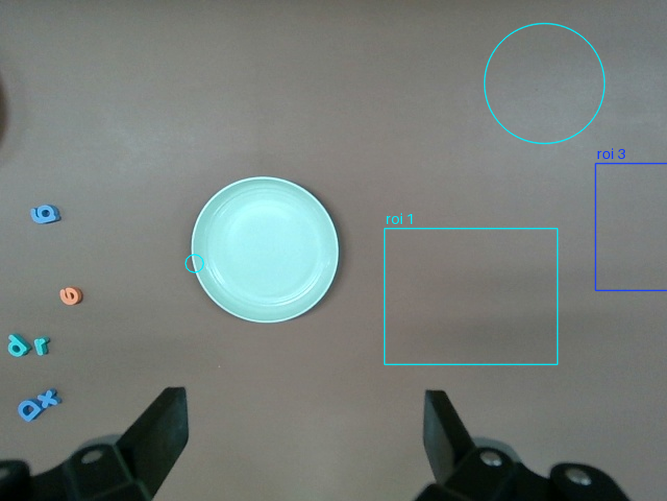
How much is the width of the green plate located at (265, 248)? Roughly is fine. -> 0.20 m.
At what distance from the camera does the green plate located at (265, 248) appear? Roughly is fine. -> 0.56 m.
